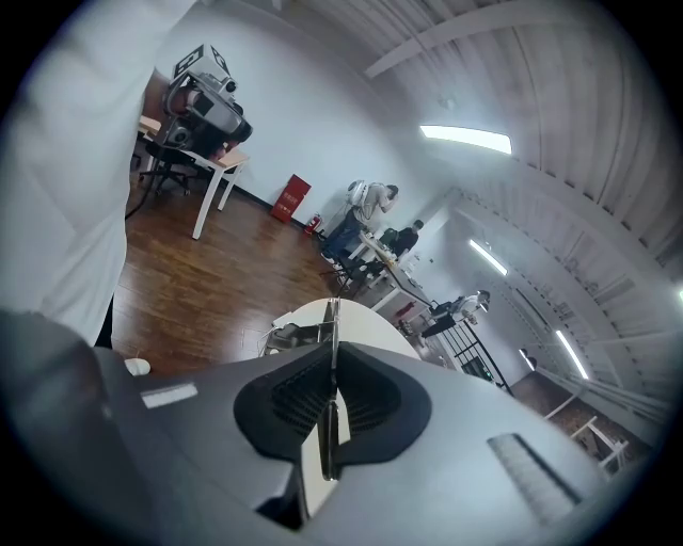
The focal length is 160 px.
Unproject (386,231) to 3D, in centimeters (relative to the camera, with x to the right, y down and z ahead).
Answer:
(74.2, -64.7, 256.2)

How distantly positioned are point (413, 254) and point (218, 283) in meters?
3.147

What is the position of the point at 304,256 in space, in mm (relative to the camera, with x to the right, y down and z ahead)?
(-452, -177, 1916)

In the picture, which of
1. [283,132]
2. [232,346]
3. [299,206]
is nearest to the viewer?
[232,346]

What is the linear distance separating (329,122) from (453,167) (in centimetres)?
189.8

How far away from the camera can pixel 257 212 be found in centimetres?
185.8

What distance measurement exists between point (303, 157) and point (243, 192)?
925 millimetres

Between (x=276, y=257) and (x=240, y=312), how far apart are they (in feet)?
2.468

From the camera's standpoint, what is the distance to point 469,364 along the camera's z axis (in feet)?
8.710

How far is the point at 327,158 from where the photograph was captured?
185.8 cm

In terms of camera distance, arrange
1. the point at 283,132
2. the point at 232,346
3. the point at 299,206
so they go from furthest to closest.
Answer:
the point at 299,206, the point at 283,132, the point at 232,346

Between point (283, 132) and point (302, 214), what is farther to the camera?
point (302, 214)

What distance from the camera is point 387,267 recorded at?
5.947 feet

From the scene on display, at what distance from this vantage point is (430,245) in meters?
3.074

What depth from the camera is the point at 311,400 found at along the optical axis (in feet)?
0.254

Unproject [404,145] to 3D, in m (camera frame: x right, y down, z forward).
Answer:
(0.907, -1.809, 1.881)

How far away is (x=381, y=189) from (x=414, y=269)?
6.913ft

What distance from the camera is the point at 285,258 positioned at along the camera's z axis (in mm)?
1637

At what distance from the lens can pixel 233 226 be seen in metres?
1.390

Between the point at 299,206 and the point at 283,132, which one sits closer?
the point at 283,132

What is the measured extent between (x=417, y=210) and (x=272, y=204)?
2422 millimetres

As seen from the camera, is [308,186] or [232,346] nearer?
[232,346]

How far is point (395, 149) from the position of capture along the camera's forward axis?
191.5 cm
